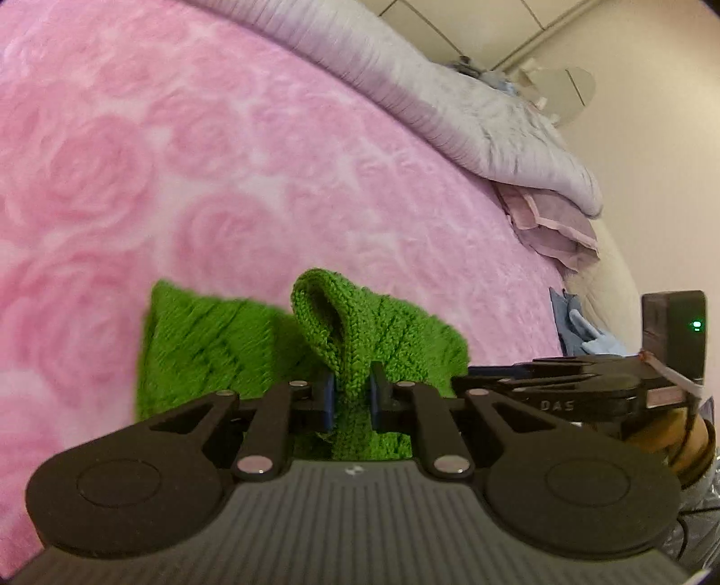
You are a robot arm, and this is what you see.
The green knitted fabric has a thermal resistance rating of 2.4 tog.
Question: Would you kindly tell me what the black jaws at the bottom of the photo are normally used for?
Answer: They are normally used for grasping and holding objects.

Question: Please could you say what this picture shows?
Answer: It shows a black gripper pinching a green knitted item over a pink, rose-patterned cloth.

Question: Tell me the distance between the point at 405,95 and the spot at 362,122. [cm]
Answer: 15.2 cm

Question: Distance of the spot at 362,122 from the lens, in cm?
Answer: 49.9 cm

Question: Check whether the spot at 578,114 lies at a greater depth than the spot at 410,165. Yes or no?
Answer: yes

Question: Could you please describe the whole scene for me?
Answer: A black gripper is closed around a piece of green knitted fabric above a pink surface with a rose pattern, which looks like bedding. A pale, rolled or folded padded cloth lies across the far side, with some folded fabric near its end. On the right, another black robotic device with a small green light is partly visible beside a plain, light-coloured wall.

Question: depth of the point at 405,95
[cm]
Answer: 56.9 cm

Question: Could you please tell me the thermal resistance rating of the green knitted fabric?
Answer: The green knitted fabric is rated at 2.4 tog.

